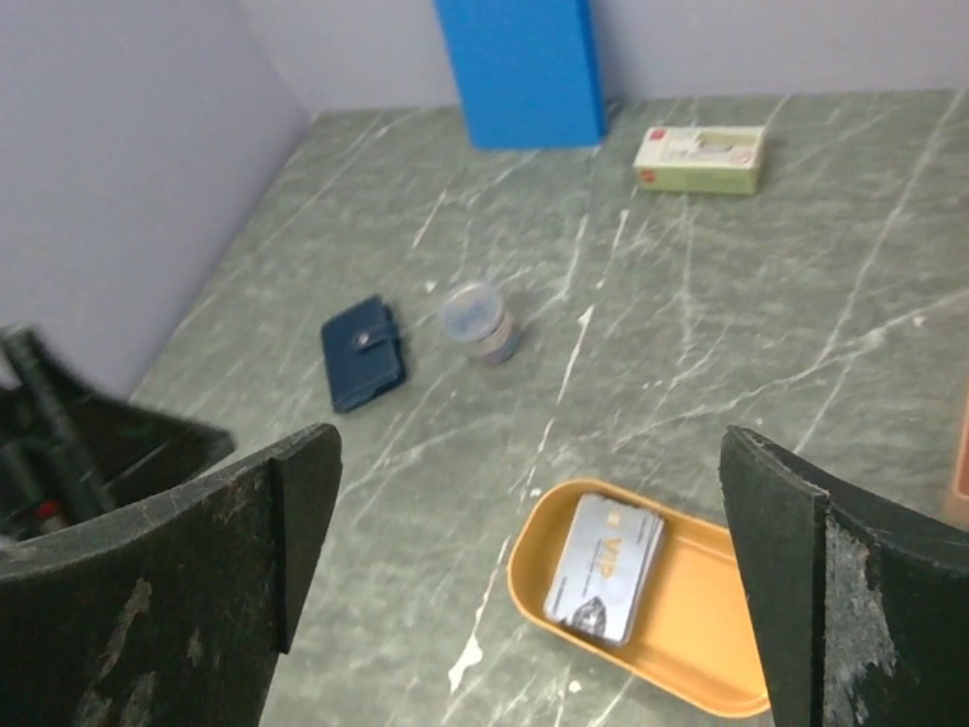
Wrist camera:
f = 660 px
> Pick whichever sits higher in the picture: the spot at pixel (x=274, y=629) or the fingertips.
The fingertips are higher in the picture.
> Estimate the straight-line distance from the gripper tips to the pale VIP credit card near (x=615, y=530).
From the fingertips, the distance to the pale VIP credit card near (x=615, y=530) comes to 31.8 centimetres.
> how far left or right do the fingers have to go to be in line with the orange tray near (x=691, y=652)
To line the gripper up with the orange tray near (x=691, y=652), it needs to move 9.4 centimetres to the right.
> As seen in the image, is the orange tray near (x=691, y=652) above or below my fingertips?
The orange tray near (x=691, y=652) appears below the fingertips in the image.
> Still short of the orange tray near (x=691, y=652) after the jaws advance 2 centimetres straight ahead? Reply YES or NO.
YES
